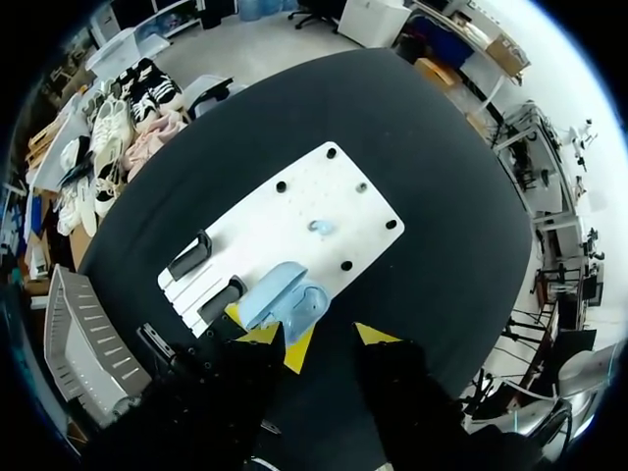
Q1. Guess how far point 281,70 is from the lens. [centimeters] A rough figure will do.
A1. I'd say 112 cm.

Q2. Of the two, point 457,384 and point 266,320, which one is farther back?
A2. Point 457,384, it's more distant.

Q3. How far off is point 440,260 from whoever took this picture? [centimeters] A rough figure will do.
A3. Depth: 28 cm.

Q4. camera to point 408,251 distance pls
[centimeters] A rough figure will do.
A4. 27 cm, roughly.

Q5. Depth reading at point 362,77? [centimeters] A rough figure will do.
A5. Depth: 30 cm.

